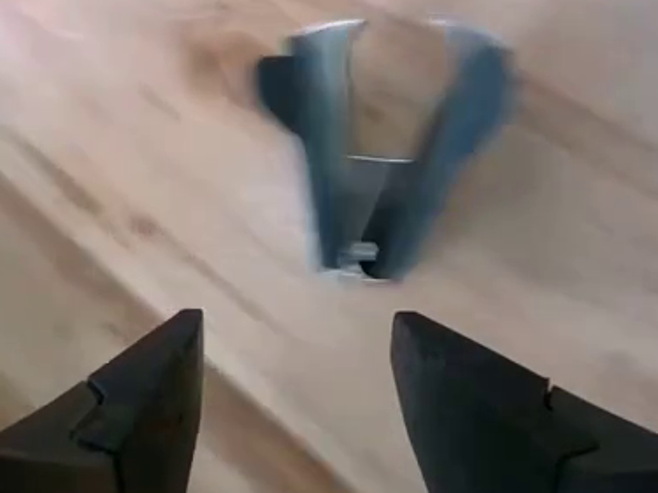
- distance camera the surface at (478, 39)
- Around 0.14 meters.
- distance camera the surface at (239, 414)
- Around 0.14 meters.
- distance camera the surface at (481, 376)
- Around 0.08 meters.
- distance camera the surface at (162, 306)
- Around 0.15 meters.
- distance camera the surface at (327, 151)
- Around 0.13 meters.
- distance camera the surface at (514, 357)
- Around 0.13 meters.
